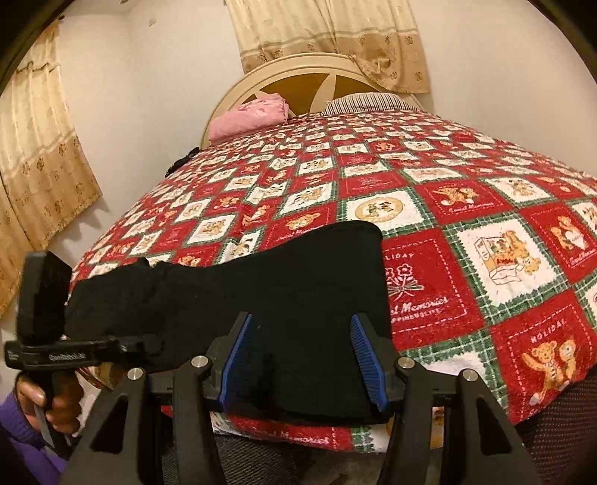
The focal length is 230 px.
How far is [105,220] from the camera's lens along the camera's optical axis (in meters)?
1.264

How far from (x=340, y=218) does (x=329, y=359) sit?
0.504 ft

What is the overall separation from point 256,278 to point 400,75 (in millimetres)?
1950

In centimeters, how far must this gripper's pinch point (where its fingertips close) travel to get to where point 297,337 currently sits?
1.6

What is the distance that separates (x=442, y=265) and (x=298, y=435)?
0.155m

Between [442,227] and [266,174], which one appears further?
[266,174]

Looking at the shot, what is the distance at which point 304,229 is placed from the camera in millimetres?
248

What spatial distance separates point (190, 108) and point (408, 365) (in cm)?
233.2

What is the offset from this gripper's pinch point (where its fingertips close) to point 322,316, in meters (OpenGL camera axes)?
(0.013, -0.001, -0.013)

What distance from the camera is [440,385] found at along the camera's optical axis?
0.062 m

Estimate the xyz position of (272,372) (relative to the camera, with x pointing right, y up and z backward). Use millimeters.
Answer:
(-17, -69, -125)

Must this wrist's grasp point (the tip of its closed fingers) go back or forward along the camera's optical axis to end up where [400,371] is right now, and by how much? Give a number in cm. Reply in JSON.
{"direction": "back", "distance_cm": 6.1}

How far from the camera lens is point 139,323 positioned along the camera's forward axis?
0.592ft

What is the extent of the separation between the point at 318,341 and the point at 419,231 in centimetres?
12.6

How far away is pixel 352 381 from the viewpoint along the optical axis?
0.108 m

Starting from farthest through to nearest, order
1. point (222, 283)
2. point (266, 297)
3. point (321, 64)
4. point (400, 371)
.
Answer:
1. point (321, 64)
2. point (222, 283)
3. point (266, 297)
4. point (400, 371)

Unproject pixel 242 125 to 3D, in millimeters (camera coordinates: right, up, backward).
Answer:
(-396, 887, -1332)

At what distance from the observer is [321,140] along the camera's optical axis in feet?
2.294

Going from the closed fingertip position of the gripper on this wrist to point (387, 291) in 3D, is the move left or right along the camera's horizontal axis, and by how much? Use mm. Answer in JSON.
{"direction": "right", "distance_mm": 55}

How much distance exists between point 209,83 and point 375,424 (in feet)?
7.465

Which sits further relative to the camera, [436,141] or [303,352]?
[436,141]

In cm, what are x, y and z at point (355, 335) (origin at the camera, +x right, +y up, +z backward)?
(2.7, -3.8, -10.6)

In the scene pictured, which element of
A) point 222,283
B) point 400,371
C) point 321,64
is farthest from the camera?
point 321,64

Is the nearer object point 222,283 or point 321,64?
point 222,283

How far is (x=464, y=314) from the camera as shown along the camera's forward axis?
0.115 meters

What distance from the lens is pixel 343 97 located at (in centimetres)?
133.1

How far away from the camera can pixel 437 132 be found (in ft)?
1.961
